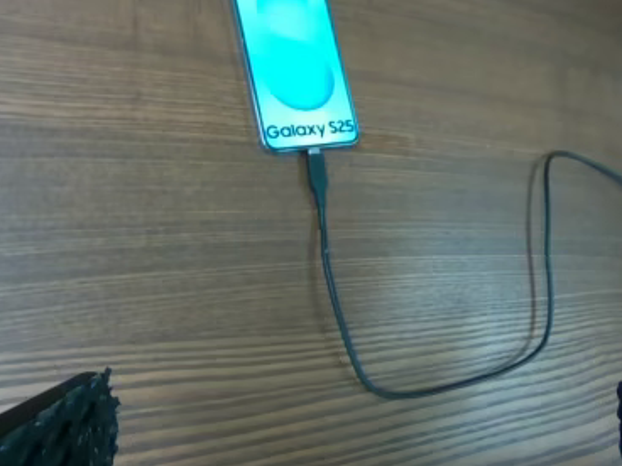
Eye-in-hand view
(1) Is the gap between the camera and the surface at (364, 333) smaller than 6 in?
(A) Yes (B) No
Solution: (B) No
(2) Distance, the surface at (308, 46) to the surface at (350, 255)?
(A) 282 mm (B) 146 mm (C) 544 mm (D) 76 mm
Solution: (B) 146 mm
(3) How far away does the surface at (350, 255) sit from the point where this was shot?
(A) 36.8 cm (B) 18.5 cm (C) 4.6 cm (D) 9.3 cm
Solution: (A) 36.8 cm
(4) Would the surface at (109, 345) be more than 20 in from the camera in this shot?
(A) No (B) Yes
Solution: (A) No
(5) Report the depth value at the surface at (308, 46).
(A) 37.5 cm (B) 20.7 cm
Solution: (A) 37.5 cm
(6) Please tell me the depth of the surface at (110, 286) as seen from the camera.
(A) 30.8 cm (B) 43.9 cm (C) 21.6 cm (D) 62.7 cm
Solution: (A) 30.8 cm
